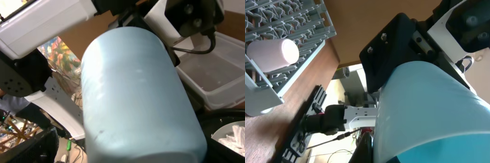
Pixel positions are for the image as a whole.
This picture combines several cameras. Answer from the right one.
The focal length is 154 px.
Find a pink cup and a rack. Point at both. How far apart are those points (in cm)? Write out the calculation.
Pink cup: at (273, 52), depth ≈ 33.1 cm
Rack: at (252, 102), depth ≈ 33.4 cm
Difference in the image plane ≈ 12.0 cm
Depth difference = 33.4 - 33.1 = 0.3 cm
Straight-line distance = √(difference in the image plane² + depth difference²) = √(12.0² + 0.3²) = 12.0 cm
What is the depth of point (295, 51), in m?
0.367
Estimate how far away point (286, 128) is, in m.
0.462
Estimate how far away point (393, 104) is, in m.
0.081
